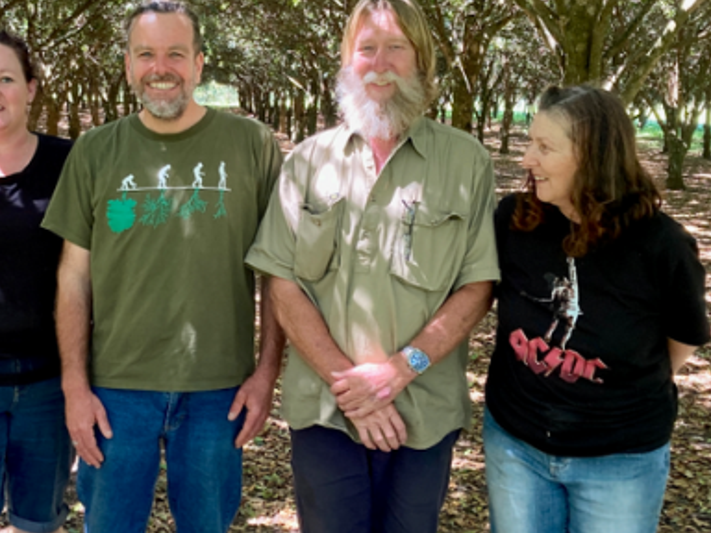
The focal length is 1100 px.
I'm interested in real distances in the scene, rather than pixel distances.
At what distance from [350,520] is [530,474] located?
1.71ft

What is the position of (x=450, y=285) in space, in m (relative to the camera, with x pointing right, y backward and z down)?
(0.26, -3.05, 0.05)

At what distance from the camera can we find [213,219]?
3153 millimetres

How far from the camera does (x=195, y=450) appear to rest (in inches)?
126

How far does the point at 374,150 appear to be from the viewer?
3121 millimetres

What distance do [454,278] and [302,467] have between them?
68 cm

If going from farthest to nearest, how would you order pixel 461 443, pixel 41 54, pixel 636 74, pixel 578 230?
pixel 41 54 > pixel 636 74 > pixel 461 443 > pixel 578 230

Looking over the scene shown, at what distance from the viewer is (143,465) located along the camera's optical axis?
3241 mm

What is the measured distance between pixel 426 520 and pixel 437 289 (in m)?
0.66

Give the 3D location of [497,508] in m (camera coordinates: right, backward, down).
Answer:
(0.39, -3.06, 0.67)

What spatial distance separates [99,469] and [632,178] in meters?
1.72

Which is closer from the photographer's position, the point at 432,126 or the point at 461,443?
the point at 432,126

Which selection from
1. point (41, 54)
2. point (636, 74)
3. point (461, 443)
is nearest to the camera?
point (461, 443)

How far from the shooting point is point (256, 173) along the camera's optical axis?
3237 mm

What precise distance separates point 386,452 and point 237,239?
0.74 m

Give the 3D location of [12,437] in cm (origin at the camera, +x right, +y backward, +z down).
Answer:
(-109, -340, 54)

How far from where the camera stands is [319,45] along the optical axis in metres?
28.0

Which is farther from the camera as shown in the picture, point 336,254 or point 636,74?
point 636,74

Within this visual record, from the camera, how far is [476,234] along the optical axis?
10.0 ft

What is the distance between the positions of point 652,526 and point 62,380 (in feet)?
5.77

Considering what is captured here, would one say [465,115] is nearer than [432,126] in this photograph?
No

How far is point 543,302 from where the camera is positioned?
2.95 m

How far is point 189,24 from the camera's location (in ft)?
10.6
